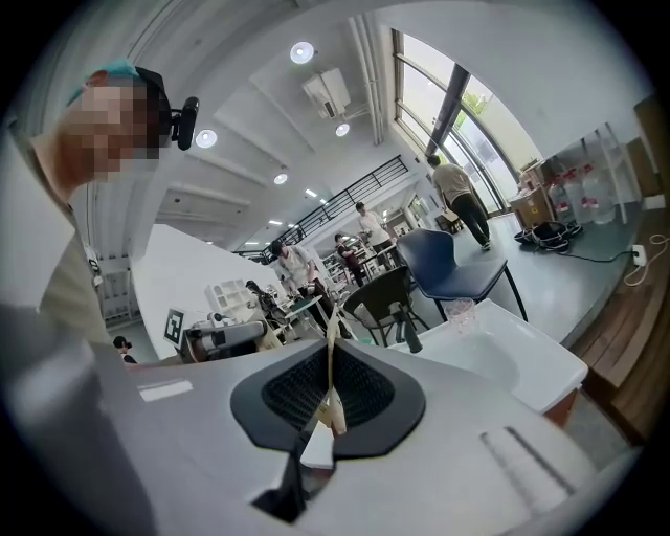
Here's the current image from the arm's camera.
Prompt: Of the spot at column 205, row 158 and the spot at column 473, row 186, which one is farther from the camera?
Response: the spot at column 205, row 158

Prompt: Depth comparison between the spot at column 467, row 333 and the spot at column 317, row 187: which is farther?
Response: the spot at column 317, row 187

Prompt: what depth is the spot at column 440, row 209 at
Answer in meters.
Response: around 4.81 metres

Prompt: How far does the camera sit from the spot at column 214, row 230 in meters?
Response: around 6.12 metres

